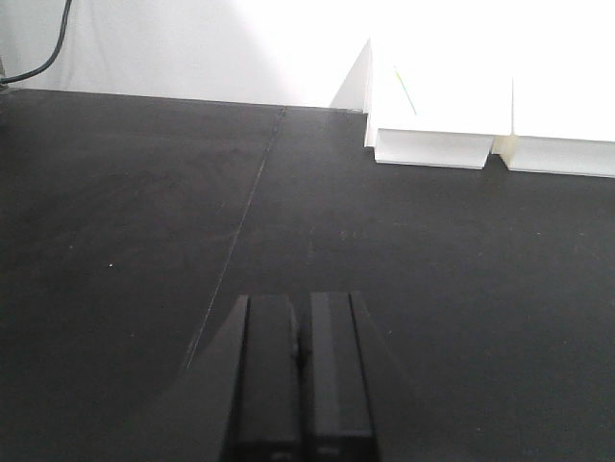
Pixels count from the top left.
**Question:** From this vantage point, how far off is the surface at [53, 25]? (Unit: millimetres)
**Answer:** 738 millimeters

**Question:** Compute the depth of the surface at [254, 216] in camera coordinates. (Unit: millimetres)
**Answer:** 472 millimeters

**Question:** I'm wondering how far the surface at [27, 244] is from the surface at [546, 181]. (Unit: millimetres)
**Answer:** 545 millimeters

